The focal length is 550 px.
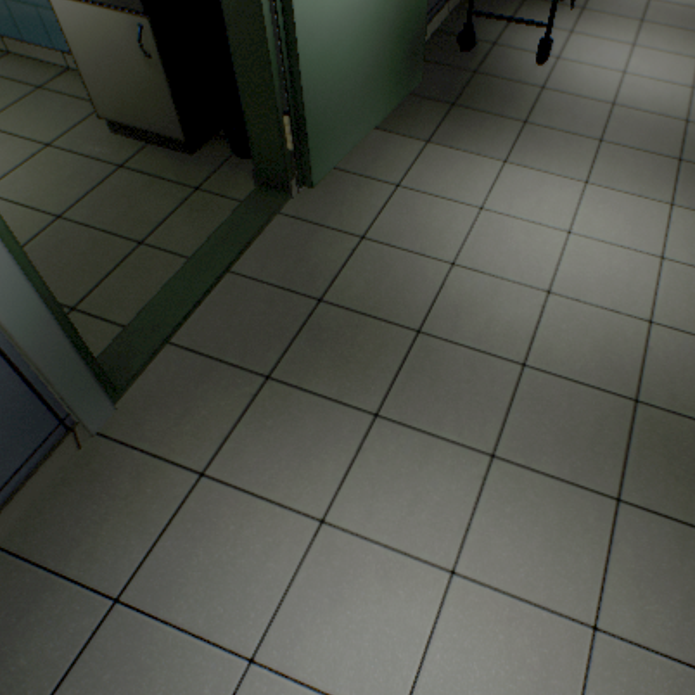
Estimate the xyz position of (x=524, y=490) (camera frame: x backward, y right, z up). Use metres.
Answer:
(-2.00, 0.68, -0.55)

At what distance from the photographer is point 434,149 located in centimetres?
351

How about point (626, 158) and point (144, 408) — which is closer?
point (144, 408)

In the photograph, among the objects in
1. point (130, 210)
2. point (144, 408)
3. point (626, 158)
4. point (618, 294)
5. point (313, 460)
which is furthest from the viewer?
point (626, 158)

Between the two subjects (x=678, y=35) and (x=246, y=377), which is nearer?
(x=246, y=377)

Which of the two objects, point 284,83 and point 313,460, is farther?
point 284,83

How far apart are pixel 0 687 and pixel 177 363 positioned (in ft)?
4.17

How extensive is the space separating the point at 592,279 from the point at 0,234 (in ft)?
7.97

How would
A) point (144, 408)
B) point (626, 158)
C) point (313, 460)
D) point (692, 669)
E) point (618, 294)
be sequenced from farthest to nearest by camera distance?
1. point (626, 158)
2. point (618, 294)
3. point (144, 408)
4. point (313, 460)
5. point (692, 669)

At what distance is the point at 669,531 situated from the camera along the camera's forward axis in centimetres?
186

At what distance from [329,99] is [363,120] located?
0.45 meters

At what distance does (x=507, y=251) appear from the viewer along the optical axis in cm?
289

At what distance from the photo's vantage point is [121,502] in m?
2.07

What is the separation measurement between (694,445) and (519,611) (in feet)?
3.41

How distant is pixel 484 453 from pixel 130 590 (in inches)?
53.0

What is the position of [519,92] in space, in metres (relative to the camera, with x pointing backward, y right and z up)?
(-3.95, 1.22, 1.75)

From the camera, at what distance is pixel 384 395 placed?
2325 mm

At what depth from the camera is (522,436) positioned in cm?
216

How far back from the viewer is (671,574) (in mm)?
1759

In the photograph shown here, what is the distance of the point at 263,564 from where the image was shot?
6.18 feet

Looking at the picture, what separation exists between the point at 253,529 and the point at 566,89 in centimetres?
370

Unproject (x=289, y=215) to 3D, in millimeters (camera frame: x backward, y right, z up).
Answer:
(-3130, -291, 693)

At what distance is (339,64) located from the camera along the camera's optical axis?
3027 mm
